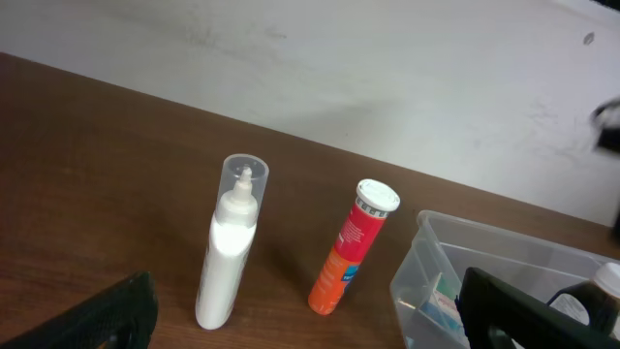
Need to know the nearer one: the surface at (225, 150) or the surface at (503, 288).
surface at (503, 288)

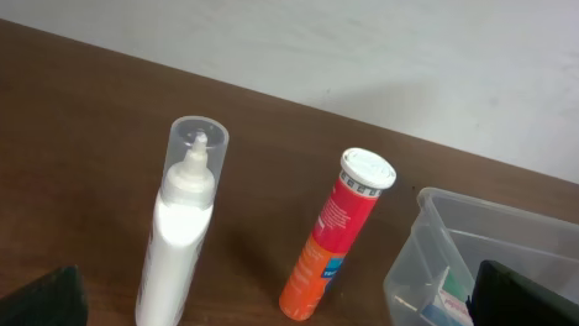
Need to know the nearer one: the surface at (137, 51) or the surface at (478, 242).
surface at (478, 242)

